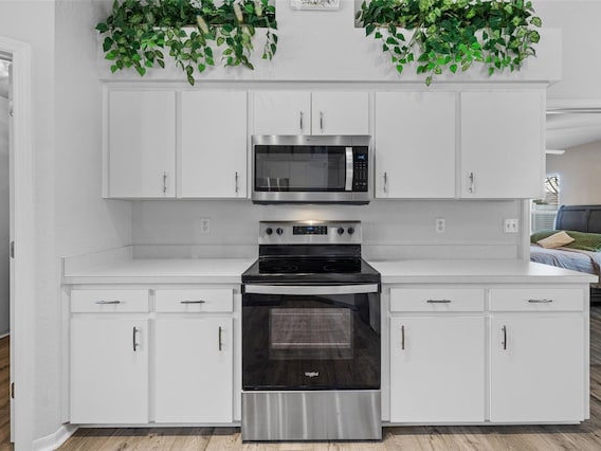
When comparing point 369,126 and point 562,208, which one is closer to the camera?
point 369,126

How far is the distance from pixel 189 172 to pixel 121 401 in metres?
1.36

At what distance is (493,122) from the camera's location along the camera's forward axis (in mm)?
2610

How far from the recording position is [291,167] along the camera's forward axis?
2.58 meters

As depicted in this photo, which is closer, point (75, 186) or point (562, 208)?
point (75, 186)

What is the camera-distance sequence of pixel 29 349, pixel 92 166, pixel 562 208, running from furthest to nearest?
pixel 562 208
pixel 92 166
pixel 29 349

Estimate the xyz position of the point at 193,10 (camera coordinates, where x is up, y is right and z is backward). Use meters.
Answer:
(1.31, -0.65, -2.57)

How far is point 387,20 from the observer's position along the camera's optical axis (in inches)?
102

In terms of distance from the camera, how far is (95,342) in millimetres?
2280

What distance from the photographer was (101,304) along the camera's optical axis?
2.28 m

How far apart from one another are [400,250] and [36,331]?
2223 millimetres

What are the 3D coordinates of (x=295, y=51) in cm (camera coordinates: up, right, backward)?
(107, -3, -259)

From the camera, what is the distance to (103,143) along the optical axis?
8.66 ft

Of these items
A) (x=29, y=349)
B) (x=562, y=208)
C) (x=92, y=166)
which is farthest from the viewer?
(x=562, y=208)

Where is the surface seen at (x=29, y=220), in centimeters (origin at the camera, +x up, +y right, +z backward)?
(2, -135, -213)

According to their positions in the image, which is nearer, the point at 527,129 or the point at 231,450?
the point at 231,450

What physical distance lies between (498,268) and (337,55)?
63.8 inches

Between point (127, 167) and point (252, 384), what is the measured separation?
4.95 ft

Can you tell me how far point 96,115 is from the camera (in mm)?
2576

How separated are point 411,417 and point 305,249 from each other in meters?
1.19

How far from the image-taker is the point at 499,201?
2.95m

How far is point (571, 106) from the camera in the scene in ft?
9.94

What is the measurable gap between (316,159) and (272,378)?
129 centimetres
